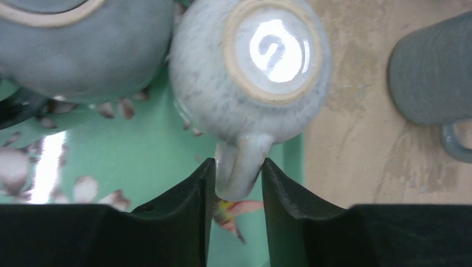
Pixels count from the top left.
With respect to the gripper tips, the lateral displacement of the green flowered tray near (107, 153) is 9.5 cm to the left.
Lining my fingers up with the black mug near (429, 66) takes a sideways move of 16.4 cm to the right.
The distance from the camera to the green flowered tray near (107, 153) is 17.4 cm.
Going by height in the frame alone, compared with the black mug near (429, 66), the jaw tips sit lower.
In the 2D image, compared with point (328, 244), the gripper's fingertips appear higher.
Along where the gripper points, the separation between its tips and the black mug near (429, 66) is 9.4 cm.
